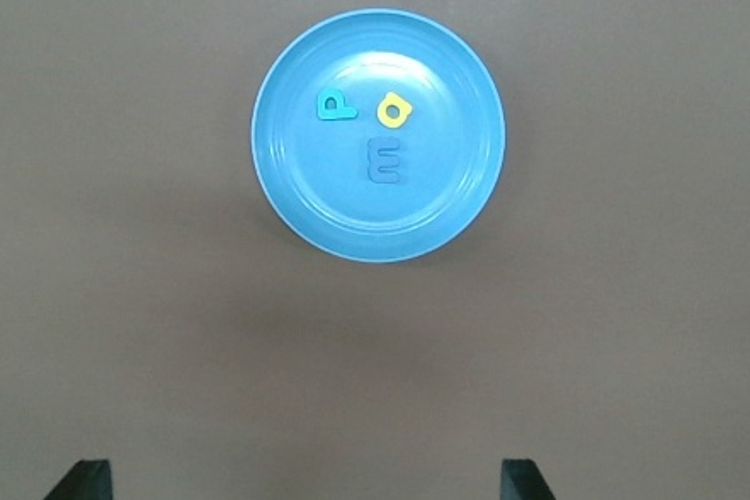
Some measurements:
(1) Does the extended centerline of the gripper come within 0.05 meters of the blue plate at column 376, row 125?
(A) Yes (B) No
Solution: B
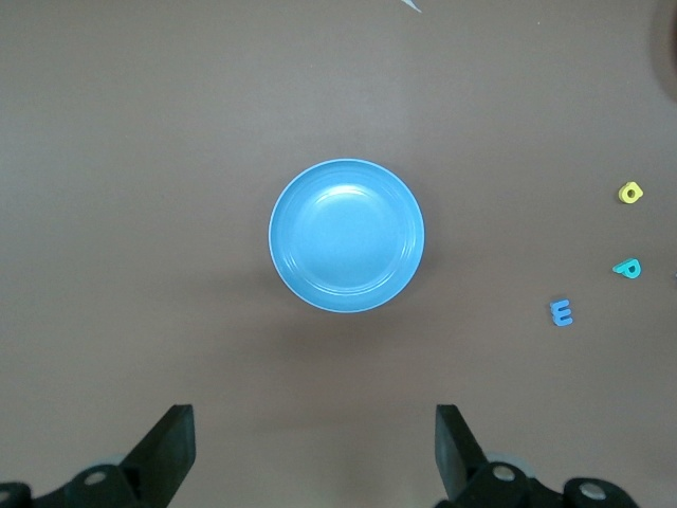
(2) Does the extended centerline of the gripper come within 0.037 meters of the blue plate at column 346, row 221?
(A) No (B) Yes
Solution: A
